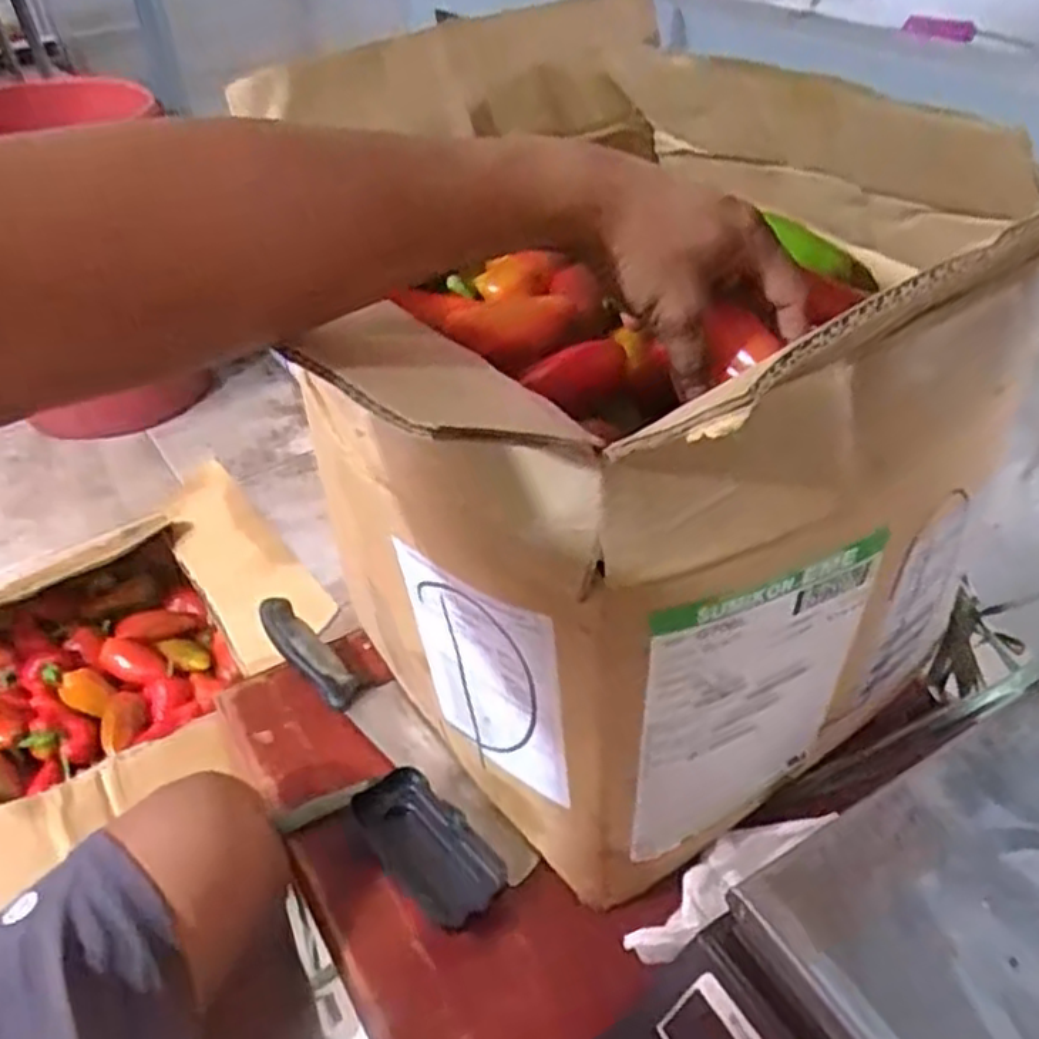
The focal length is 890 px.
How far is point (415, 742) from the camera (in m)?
0.618
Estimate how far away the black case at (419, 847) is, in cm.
55.7
